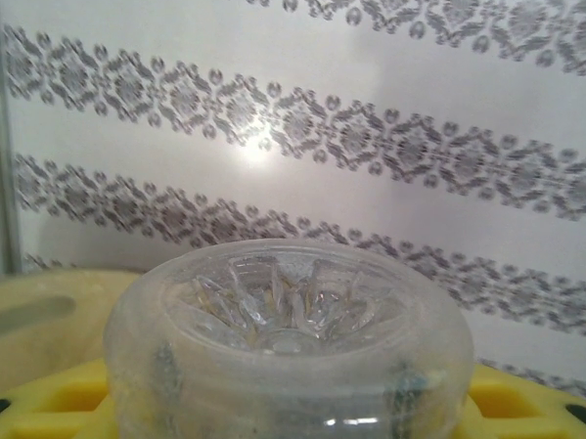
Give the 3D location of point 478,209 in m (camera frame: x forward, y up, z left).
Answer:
(0.415, 0.010, -0.199)

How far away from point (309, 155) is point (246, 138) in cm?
7.0

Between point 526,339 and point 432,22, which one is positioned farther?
point 526,339

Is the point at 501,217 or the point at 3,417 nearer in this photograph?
the point at 3,417

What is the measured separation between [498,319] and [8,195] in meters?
0.60

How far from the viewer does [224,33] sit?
1.210 ft

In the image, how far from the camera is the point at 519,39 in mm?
352

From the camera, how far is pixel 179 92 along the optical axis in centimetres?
39.3

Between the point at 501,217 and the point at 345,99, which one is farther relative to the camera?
the point at 501,217

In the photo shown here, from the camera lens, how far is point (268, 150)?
1.342ft

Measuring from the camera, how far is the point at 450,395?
0.223ft

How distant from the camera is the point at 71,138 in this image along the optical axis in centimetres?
42.1

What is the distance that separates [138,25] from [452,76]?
0.31 meters

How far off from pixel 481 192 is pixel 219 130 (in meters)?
0.28

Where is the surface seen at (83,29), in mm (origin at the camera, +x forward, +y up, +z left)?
(376, 189, 209)

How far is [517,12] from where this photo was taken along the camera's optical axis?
1.129 ft

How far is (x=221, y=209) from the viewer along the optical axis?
0.44 meters
